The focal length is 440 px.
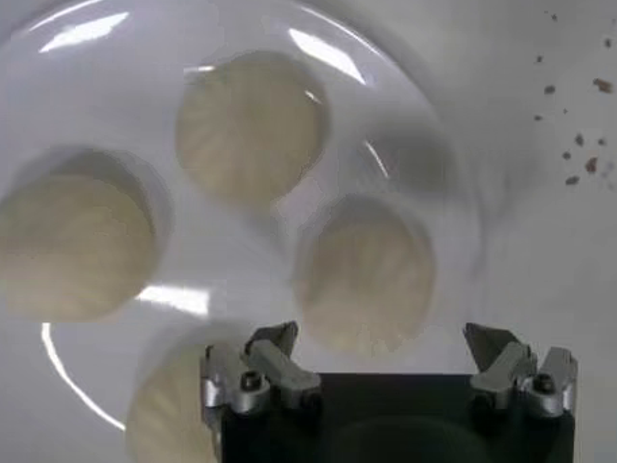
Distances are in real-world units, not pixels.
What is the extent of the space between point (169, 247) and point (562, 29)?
0.960ft

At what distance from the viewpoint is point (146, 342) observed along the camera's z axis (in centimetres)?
28.0

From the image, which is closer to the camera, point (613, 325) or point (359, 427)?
point (359, 427)

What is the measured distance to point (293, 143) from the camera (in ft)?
0.90

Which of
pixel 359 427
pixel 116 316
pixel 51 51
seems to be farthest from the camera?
pixel 116 316

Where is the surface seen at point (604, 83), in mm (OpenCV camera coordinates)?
(203, -102, 279)

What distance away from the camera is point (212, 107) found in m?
0.27

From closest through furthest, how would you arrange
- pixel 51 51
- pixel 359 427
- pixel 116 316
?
1. pixel 359 427
2. pixel 51 51
3. pixel 116 316

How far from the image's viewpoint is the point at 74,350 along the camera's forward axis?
0.28m

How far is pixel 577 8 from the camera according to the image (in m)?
0.28

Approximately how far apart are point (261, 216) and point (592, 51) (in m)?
0.25

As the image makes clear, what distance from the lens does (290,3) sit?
0.827 feet

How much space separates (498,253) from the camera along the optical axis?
0.29m

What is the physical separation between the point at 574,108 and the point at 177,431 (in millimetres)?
324

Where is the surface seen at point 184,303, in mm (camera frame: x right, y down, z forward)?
(-74, 43, 280)

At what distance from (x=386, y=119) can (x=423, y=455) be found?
196 millimetres

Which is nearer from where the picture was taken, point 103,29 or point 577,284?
point 103,29

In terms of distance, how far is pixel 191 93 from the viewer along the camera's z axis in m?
0.27

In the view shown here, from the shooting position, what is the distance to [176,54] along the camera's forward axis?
0.26m

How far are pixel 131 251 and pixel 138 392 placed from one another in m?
0.09

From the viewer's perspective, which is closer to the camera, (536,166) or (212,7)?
(212,7)

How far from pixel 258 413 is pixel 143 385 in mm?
162

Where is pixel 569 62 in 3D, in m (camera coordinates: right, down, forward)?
(0.176, -0.115, 0.278)
